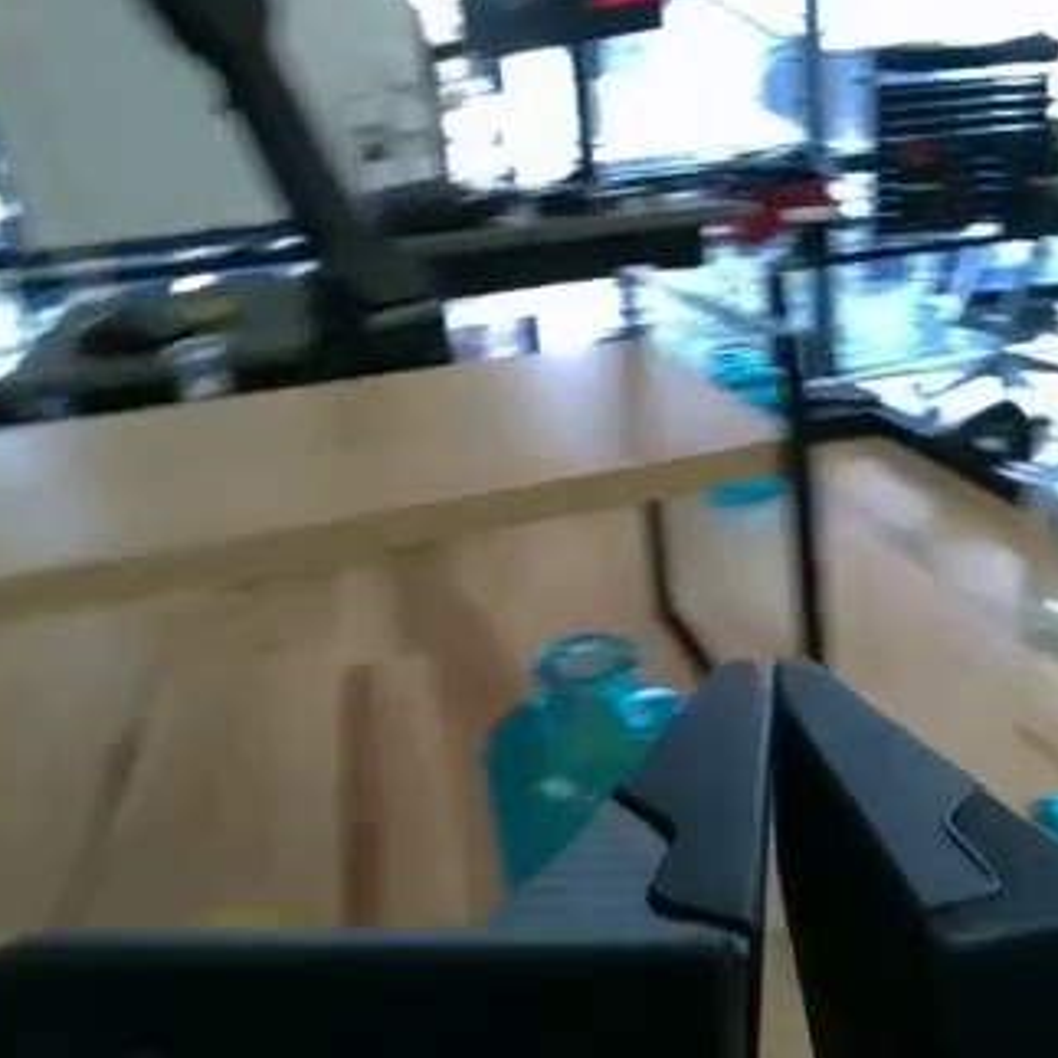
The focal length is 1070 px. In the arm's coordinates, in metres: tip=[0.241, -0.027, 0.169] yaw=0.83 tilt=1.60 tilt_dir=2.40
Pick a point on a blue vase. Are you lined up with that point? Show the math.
Blue vase: pixel (568, 745)
Spot straight below the gripper: below the picture
Gap right in the picture ≈ -0.046 m
Gap up in the picture ≈ 0.150 m
Picture right, in the arm's axes = (cos(yaw), sin(yaw)) = (cos(0.83), sin(0.83)) = (0.675, 0.738)
Picture up, in the arm's axes = (-sin(yaw), cos(yaw)) = (-0.738, 0.675)
Move = gap right × picture right + gap up × picture up = -0.046 × (0.675, 0.738) + 0.150 × (-0.738, 0.675) = (-0.142, 0.067) m
New position = tip + move = (0.241, -0.027) + (-0.142, 0.067) = (0.099, 0.040) m
Length of the move = √((-0.142)² + 0.067²) = 0.157 m
Lined up (within 0.02 m)? 0.157 ≥ 0.02, so no
